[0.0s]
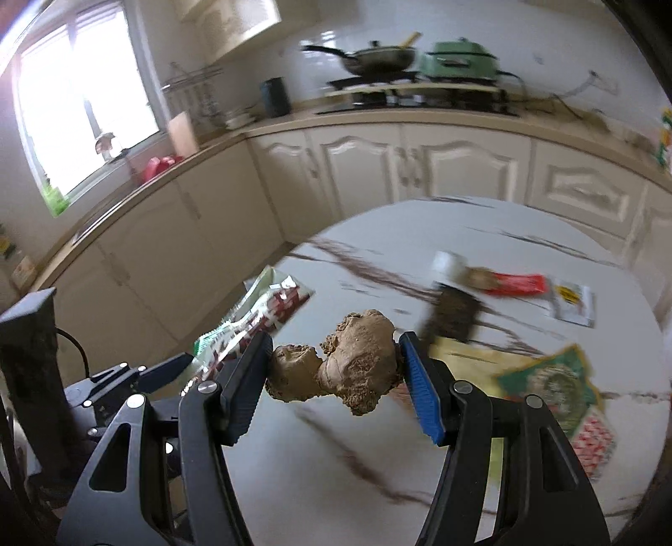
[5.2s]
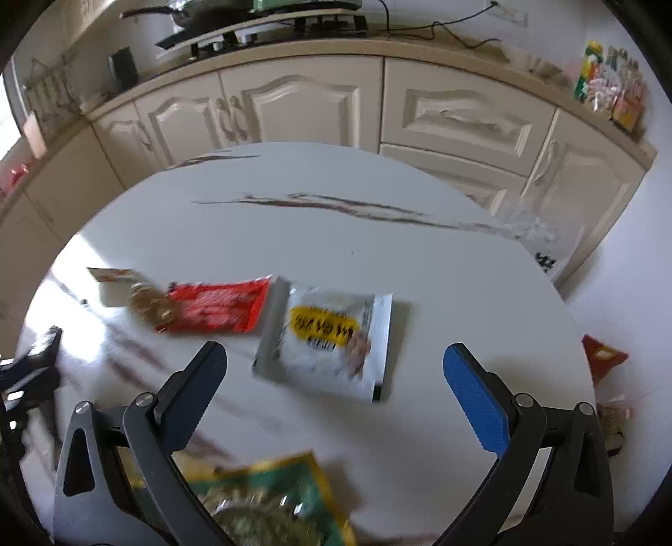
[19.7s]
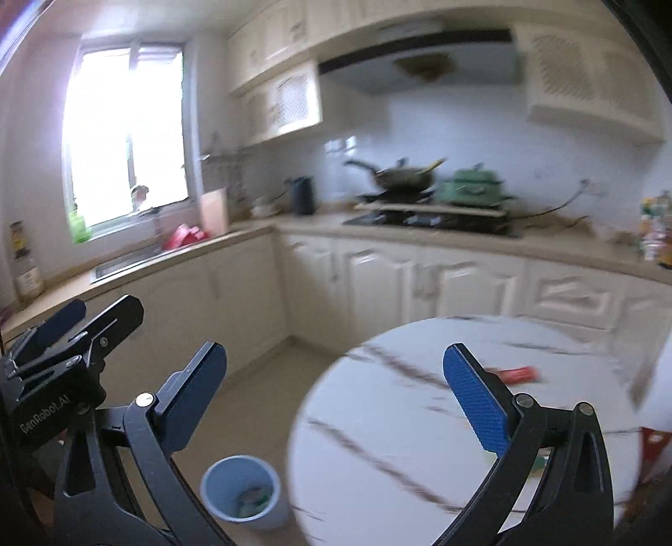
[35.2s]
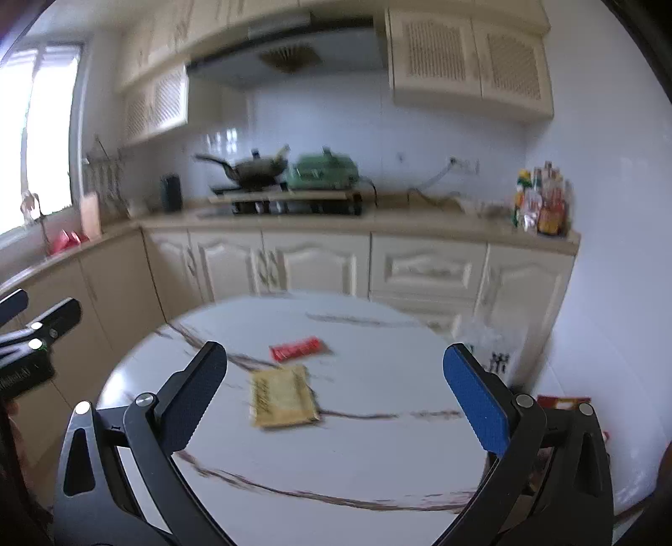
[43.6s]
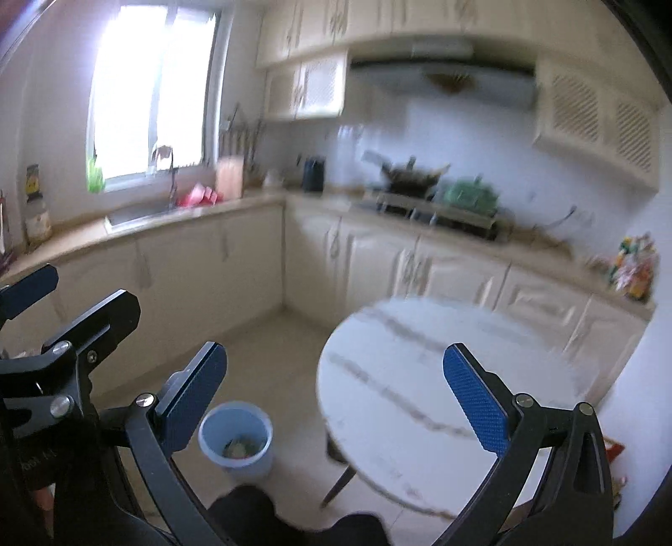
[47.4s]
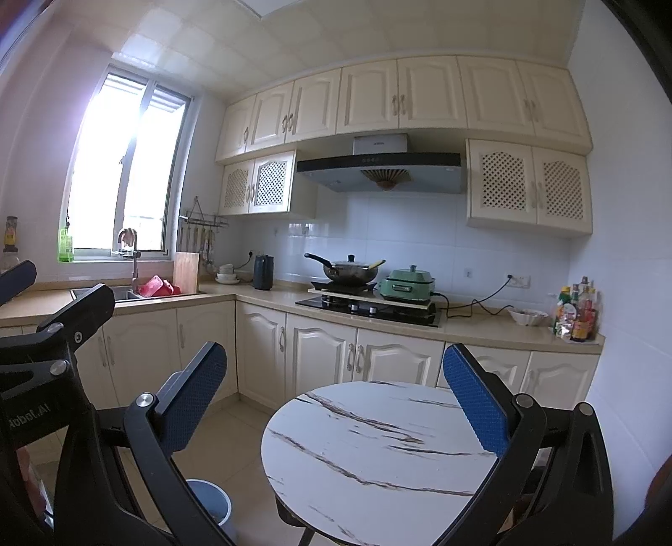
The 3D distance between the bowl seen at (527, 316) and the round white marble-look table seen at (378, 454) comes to 118.3cm.
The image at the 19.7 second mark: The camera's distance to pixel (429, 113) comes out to 117.9cm.
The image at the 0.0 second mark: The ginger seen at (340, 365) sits 9.6cm from the camera.
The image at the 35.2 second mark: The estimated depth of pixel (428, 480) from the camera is 18.6cm.
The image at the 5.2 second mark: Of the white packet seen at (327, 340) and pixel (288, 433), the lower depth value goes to pixel (288, 433).
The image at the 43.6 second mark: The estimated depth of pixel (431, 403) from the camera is 35.6cm.
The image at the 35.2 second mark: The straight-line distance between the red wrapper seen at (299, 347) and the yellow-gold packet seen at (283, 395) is 10.3cm.
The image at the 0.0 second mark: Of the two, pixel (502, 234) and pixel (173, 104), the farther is pixel (173, 104).
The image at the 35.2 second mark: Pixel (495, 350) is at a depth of 80.0cm.
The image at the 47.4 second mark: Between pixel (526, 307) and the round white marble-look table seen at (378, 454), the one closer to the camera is the round white marble-look table seen at (378, 454).
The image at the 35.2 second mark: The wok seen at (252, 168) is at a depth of 105.0cm.
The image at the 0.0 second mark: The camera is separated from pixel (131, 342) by 86.6cm.
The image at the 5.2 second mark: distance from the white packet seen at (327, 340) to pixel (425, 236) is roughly 9.9cm
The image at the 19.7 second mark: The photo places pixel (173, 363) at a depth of 97.1cm.
